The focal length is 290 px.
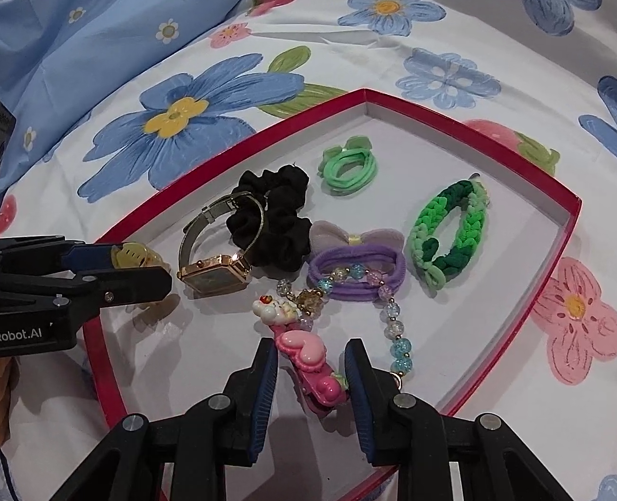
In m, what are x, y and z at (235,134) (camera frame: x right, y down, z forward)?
(-0.065, -0.105, 0.244)

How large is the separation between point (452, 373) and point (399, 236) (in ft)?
0.24

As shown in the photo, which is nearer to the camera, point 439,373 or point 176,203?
point 439,373

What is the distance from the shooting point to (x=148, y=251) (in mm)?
158

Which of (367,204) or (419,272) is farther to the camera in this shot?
(367,204)

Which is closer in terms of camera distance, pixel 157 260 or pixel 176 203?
pixel 157 260

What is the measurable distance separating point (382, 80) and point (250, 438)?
334 mm

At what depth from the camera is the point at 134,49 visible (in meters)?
0.36

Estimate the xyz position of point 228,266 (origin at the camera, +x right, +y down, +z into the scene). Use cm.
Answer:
(-4.0, 0.8, 14.4)

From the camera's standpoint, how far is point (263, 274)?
0.16 m

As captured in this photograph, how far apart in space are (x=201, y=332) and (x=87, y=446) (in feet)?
0.29

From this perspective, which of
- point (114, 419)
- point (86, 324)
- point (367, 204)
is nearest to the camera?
point (114, 419)

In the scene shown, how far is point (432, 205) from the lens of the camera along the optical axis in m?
0.17

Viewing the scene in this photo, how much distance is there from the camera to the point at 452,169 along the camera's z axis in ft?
0.63

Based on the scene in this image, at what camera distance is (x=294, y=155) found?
0.22 metres

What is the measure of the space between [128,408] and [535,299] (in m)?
0.21

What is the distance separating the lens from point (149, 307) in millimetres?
160

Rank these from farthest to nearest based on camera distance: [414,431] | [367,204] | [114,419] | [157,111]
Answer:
[157,111] → [367,204] → [114,419] → [414,431]

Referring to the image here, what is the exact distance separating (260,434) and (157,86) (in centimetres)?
46.9

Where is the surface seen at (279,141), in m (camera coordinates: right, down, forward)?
(-0.023, -0.089, 0.227)

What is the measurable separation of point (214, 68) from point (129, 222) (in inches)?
11.25

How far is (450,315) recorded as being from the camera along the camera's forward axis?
13.1 centimetres

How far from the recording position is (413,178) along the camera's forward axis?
0.636 feet
